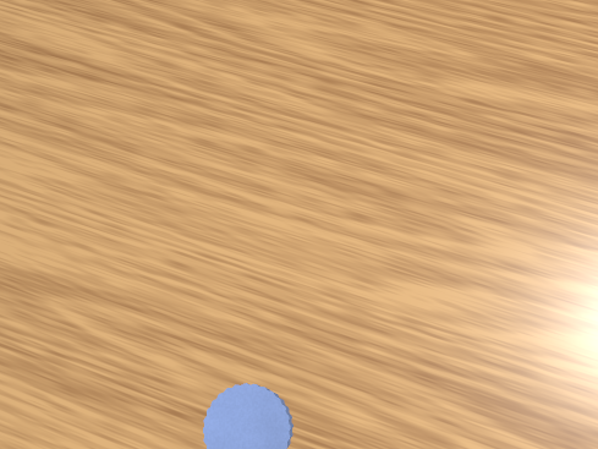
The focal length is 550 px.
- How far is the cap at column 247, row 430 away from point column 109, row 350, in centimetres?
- 6.4 cm
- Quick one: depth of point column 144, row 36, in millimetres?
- 241 mm
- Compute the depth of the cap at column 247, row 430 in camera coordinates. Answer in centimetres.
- 16.6 cm
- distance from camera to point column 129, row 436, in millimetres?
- 186 mm
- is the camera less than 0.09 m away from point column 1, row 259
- no
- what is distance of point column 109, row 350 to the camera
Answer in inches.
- 7.7 in
